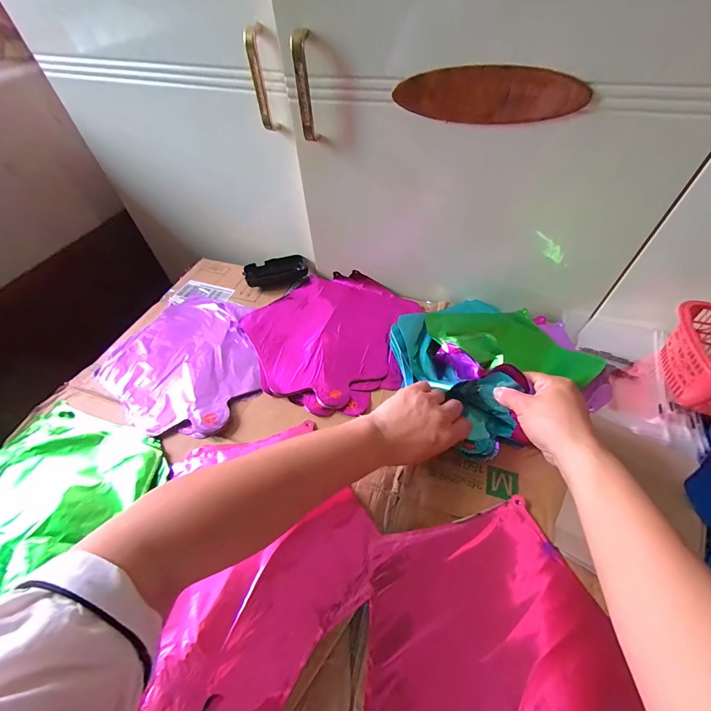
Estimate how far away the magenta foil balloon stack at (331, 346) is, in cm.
50.5
